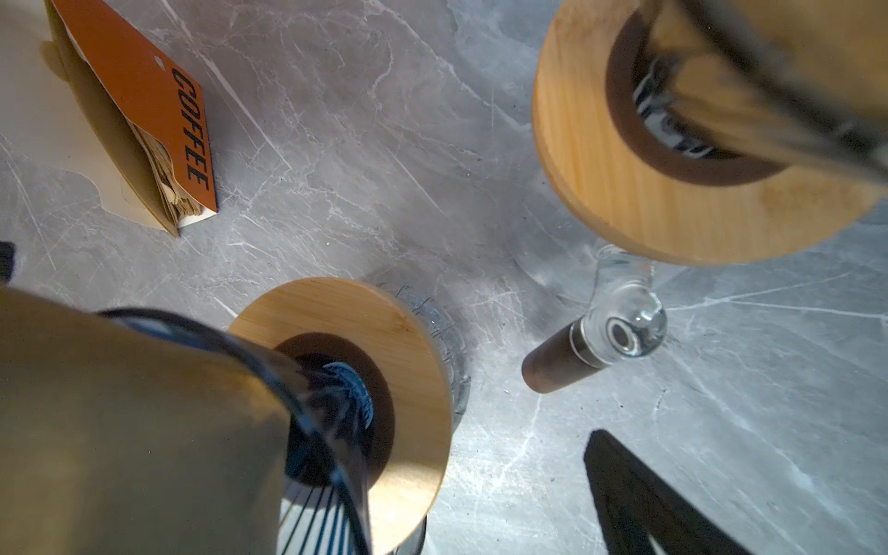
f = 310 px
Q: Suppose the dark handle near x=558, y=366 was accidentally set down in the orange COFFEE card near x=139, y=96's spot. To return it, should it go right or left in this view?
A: Right
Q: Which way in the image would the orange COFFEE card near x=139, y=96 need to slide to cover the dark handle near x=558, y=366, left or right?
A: Right
